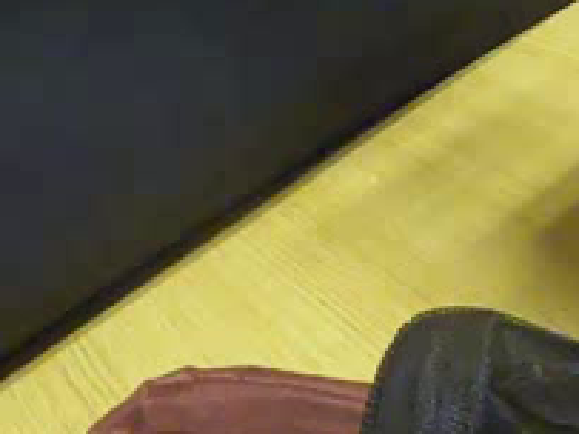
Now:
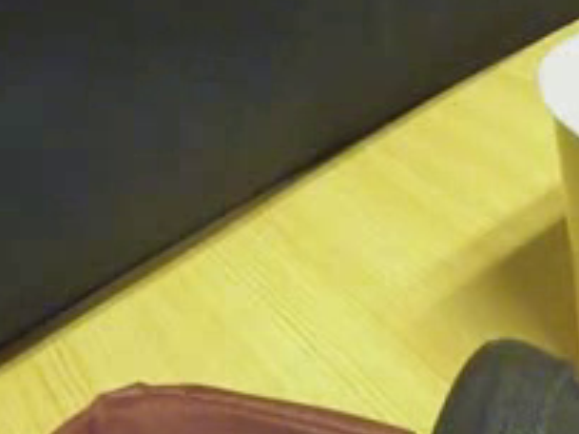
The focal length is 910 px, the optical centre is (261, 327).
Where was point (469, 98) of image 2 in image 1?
[494, 69]
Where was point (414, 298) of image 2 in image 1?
[456, 272]
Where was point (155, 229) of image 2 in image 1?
[180, 216]
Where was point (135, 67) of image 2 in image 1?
[153, 41]
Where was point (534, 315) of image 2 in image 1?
out of view
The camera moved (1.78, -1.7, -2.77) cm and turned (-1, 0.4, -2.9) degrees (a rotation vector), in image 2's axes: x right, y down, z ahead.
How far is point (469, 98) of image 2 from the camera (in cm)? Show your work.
Same point in image 1: (494, 69)
Lens distortion: too large to triangulate
Depth by eye ≈ 62.7 cm
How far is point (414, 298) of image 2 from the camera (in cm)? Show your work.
Same point in image 1: (456, 272)
Lens distortion: too large to triangulate
Depth by eye ≈ 52.4 cm
